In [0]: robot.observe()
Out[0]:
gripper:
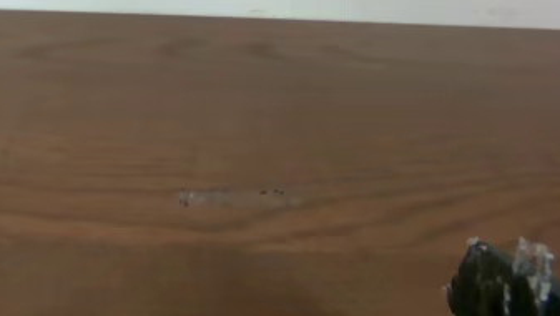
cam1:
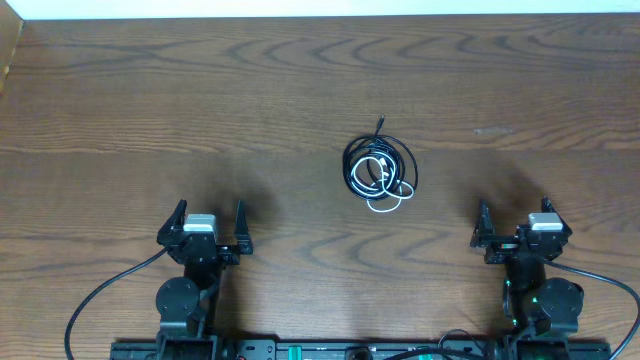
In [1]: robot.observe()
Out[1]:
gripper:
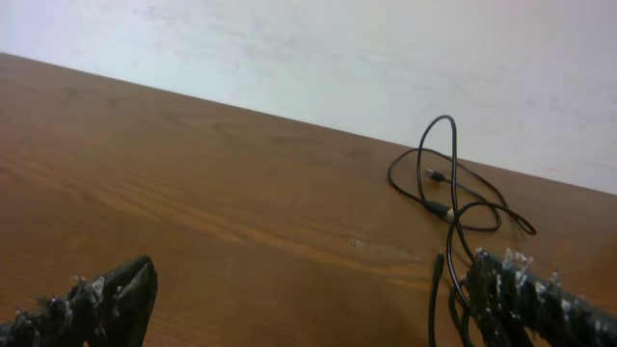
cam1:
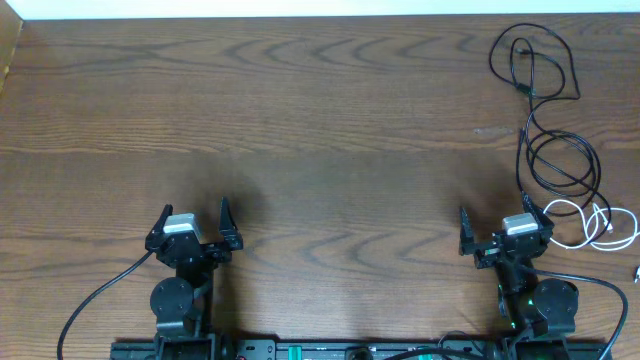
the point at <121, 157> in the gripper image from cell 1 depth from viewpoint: 42.2cm
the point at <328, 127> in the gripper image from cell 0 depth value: 45.0cm
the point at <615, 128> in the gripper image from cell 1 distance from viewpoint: 53.0cm
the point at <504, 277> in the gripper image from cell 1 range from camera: 7.8cm
